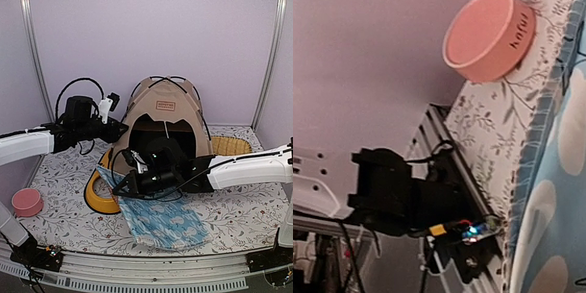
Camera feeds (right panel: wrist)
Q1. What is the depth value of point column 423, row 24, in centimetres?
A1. 53.9 cm.

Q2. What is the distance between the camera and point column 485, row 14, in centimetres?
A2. 43.0 cm.

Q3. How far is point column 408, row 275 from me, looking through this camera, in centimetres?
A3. 54.4 cm.

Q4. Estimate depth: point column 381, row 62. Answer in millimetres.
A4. 562 mm.

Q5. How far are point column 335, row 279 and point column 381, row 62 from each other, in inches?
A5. 33.6 in.

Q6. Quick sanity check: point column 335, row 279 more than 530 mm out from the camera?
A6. Yes.

